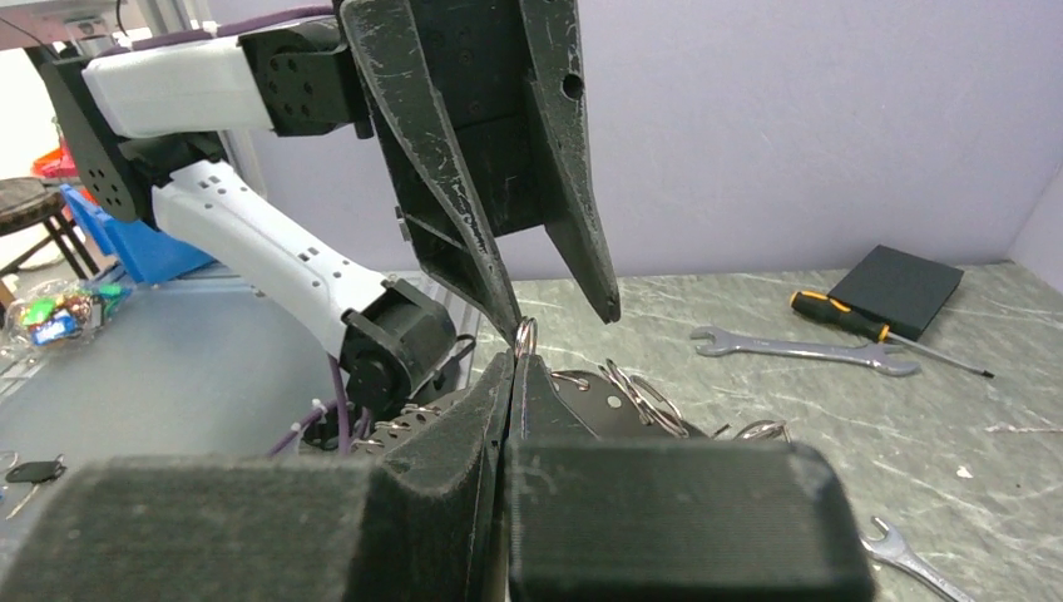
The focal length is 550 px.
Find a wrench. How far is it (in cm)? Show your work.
Position in the image: (869, 354)
Endpoints: (692, 339), (916, 362)
Apparent size = sqrt((916 - 692)**2 + (362 - 339)**2) = 225 px
Real size ~ 22.7 cm
Depth = focal length * real size / apparent size = 550 * 22.7 / 225 = 55.5 cm
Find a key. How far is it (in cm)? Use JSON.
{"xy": [34, 473], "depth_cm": 48.8}
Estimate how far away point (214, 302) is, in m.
0.716
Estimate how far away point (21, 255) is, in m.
2.256
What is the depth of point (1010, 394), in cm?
52.0
